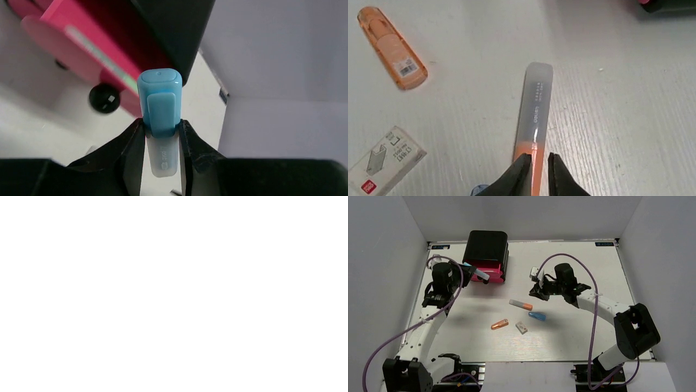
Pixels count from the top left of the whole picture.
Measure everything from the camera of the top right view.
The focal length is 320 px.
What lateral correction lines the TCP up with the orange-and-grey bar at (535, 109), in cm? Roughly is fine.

left 1 centimeter

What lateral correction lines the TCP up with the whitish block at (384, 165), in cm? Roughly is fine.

left 12 centimeters

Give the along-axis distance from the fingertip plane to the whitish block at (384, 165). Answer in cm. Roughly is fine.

around 5 centimeters

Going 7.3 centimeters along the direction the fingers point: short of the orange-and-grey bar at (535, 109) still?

yes

